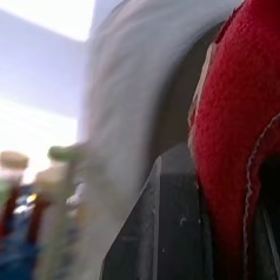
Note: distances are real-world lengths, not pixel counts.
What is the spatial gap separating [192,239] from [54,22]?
2.669 ft

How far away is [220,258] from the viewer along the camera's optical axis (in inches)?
2.67

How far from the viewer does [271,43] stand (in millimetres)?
68

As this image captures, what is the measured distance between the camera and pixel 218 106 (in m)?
0.070

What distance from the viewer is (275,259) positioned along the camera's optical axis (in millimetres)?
61

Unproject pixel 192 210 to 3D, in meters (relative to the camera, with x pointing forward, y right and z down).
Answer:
(0.068, 0.008, 0.010)

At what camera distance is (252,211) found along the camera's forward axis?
6.9 cm

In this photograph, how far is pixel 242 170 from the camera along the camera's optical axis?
2.70 inches

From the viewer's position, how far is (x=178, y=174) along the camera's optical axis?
75mm

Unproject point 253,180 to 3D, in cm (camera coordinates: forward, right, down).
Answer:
(7.0, 1.7, 0.6)

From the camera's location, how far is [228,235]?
6.8 centimetres

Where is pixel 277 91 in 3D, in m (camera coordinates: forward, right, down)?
(0.067, 0.020, -0.007)

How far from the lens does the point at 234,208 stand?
0.224ft
